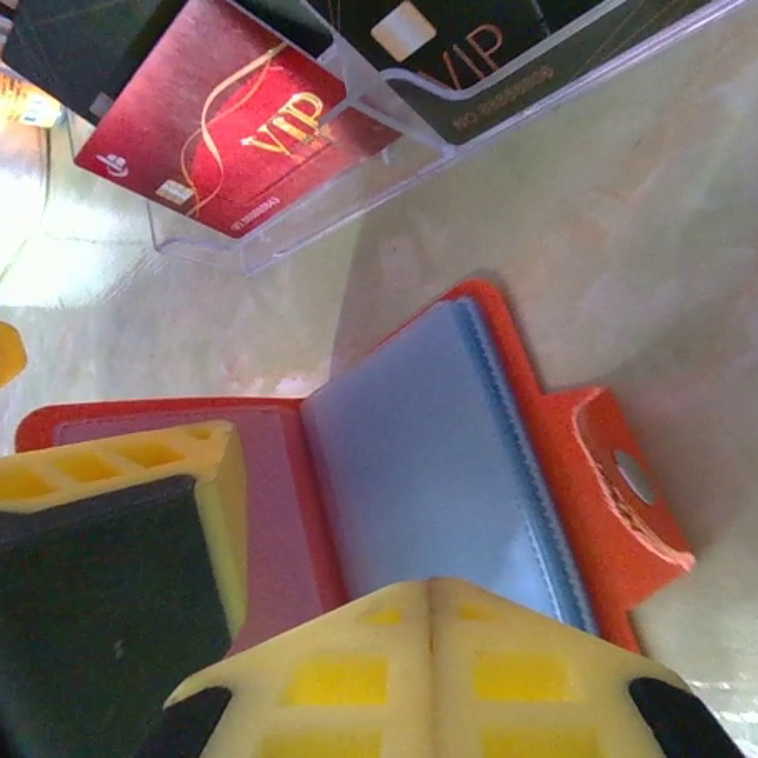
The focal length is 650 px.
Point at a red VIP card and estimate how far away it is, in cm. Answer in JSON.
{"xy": [215, 132], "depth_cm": 16.5}
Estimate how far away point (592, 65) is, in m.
0.12
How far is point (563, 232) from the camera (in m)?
0.13
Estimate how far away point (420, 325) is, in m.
0.14
